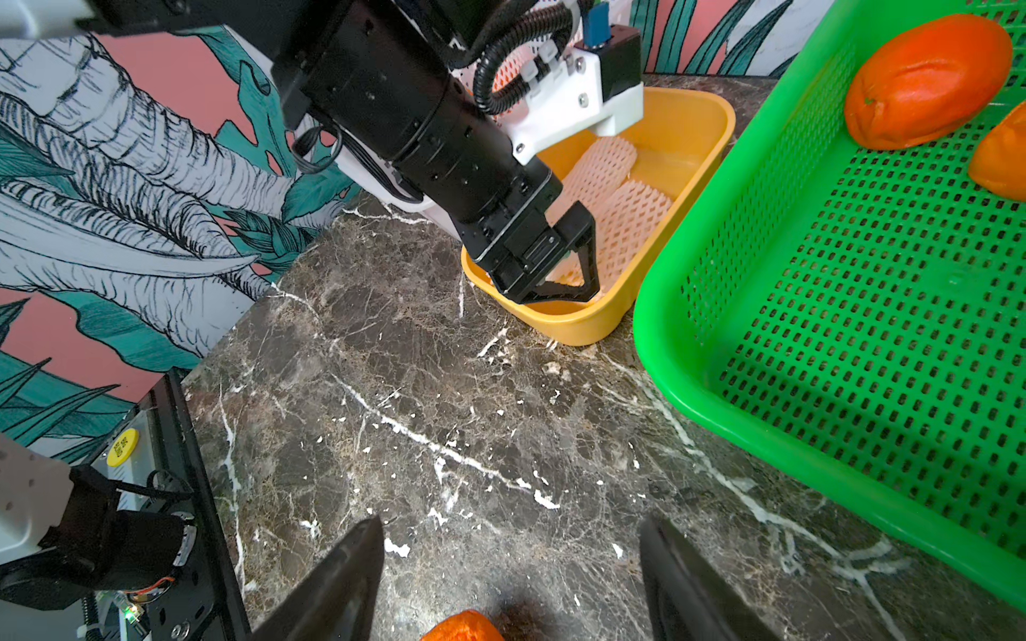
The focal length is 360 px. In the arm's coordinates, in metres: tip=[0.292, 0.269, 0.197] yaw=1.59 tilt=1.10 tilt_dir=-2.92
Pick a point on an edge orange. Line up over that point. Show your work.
Edge orange: pixel (927, 83)
Where the gripper would land: (610, 572)
Error right in the picture ≈ 0.258 m
Error up in the picture ≈ 0.255 m
Picture right, in the arm's axes = (cos(yaw), sin(yaw)) = (cos(1.59), sin(1.59)) = (-0.019, 1.000)
Picture up, in the arm's axes = (-sin(yaw), cos(yaw)) = (-1.000, -0.019)
Move = error right · picture right + error up · picture up = 0.258 · (-0.019, 1.000) + 0.255 · (-1.000, -0.019) = (-0.260, 0.253) m
New position = tip + move = (0.292, 0.269) + (-0.260, 0.253) = (0.032, 0.522) m
Distance to move = √((-0.260)² + 0.253²) = 0.363 m
Lined up before the move (within 0.02 m)? 0.363 ≥ 0.02, so no
